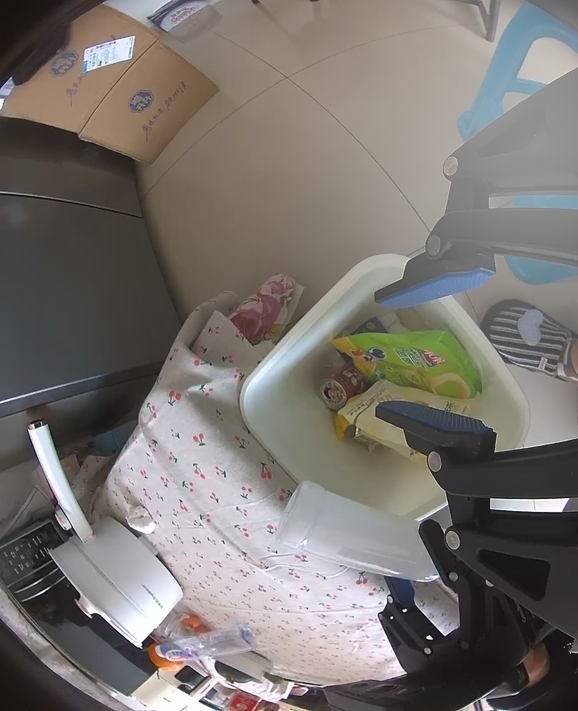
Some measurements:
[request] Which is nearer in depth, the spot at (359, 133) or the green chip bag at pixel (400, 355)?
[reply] Between the spot at (359, 133) and the green chip bag at pixel (400, 355), the one more in the foreground is the green chip bag at pixel (400, 355).
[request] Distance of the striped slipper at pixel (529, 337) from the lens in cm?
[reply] The z-distance from the camera to the striped slipper at pixel (529, 337) is 33.3 cm.
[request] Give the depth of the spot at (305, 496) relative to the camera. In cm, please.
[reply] The distance from the camera to the spot at (305, 496) is 15.8 cm.
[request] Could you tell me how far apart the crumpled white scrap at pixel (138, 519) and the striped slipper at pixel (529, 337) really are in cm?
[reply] The 3D distance between the crumpled white scrap at pixel (138, 519) and the striped slipper at pixel (529, 337) comes to 64.6 cm.
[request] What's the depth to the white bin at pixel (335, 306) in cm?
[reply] The white bin at pixel (335, 306) has a depth from the camera of 23.5 cm.
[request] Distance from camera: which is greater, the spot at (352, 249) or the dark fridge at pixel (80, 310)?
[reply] Between the dark fridge at pixel (80, 310) and the spot at (352, 249), the one that lies farther from the camera is the spot at (352, 249).
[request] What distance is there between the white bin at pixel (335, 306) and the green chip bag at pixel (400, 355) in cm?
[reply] distance from the white bin at pixel (335, 306) to the green chip bag at pixel (400, 355) is roughly 11.6 cm
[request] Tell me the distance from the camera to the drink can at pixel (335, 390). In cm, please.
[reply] The distance between the lens and the drink can at pixel (335, 390) is 38.8 cm.
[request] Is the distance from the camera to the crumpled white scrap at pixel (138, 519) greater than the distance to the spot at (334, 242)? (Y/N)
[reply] N
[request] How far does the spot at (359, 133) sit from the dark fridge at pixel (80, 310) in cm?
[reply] Straight-line distance, the dark fridge at pixel (80, 310) to the spot at (359, 133): 61.9 cm.
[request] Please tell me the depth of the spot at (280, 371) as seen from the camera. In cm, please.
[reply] The distance between the lens and the spot at (280, 371) is 29.5 cm.
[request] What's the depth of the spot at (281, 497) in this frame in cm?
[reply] The z-distance from the camera to the spot at (281, 497) is 22.1 cm.
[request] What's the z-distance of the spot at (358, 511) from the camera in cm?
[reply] The z-distance from the camera to the spot at (358, 511) is 15.7 cm.
